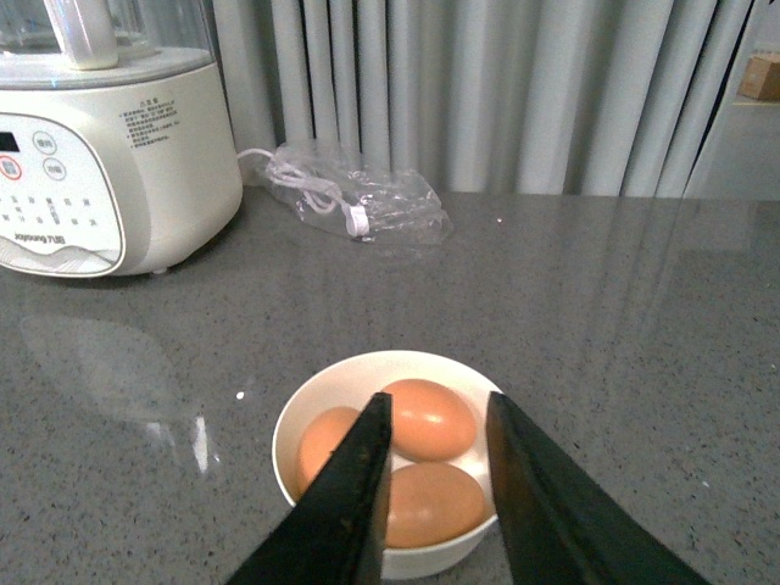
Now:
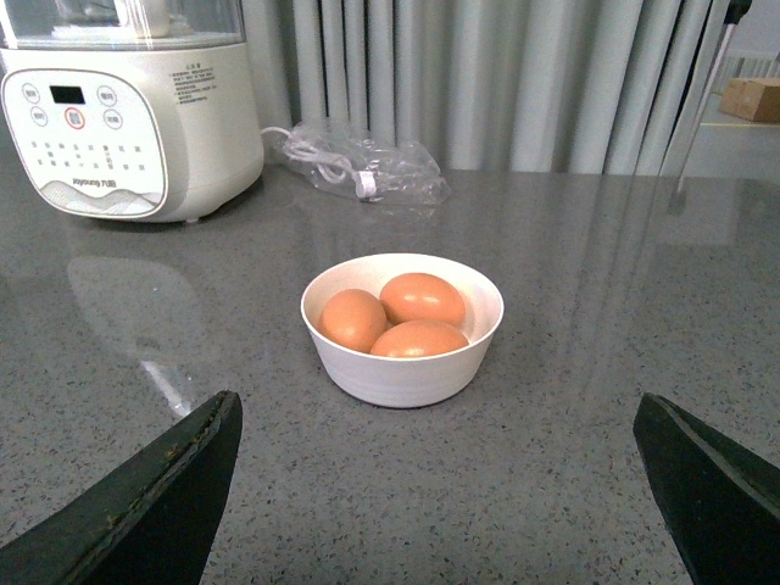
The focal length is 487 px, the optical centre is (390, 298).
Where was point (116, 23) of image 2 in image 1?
[55, 49]
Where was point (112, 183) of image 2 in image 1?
[61, 239]
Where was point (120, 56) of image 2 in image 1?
[57, 96]
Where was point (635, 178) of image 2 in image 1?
[655, 202]
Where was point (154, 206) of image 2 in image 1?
[111, 264]
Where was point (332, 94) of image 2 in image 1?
[318, 111]
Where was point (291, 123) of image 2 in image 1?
[275, 142]
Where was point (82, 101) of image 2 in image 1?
[16, 149]
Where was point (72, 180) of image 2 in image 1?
[14, 236]
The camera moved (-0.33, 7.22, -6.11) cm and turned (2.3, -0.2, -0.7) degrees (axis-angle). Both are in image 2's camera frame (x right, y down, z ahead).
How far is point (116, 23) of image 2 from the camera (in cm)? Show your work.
Match in image 1: (55, 49)
Lens distortion: small
With the camera's turn undone = (55, 49) rotated by (-2.3, 0.2, 0.7) degrees = (67, 70)
Shift in x = 67 - 116 = -49 px
Pixels from centre = 67 - 390 = -323 px
Depth = (focal length * move right - pixels from centre * move ahead) / shift = (487 * (-0.33) - (-323) * (-6.11)) / (-49) = (-160.71 - 1973.53) / (-49) = -2134.24 / (-49) = 43.6 cm
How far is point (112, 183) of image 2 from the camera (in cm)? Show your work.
Match in image 1: (61, 239)
Lens distortion: small
With the camera's turn undone = (61, 239) rotated by (-2.3, 0.2, 0.7) degrees = (65, 255)
Shift in y = 255 - 183 = 72 px
Pixels from centre = 255 - 298 = -43 px
Depth = (focal length * move down - pixels from centre * move ahead) / shift = (487 * 7.22 - (-43) * (-6.11)) / 72 = (3516.14 - 262.73) / 72 = 3253.41 / 72 = 45.2 cm
